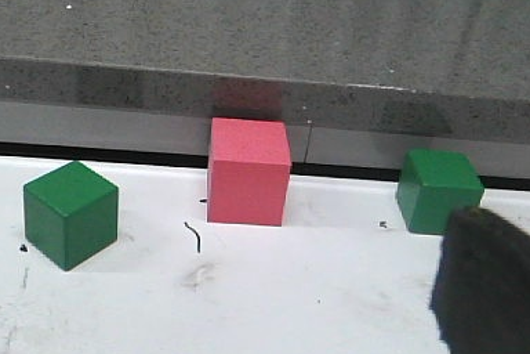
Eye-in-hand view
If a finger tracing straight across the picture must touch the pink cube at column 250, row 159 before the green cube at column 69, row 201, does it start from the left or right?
Right
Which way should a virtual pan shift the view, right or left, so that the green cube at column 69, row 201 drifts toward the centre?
Left
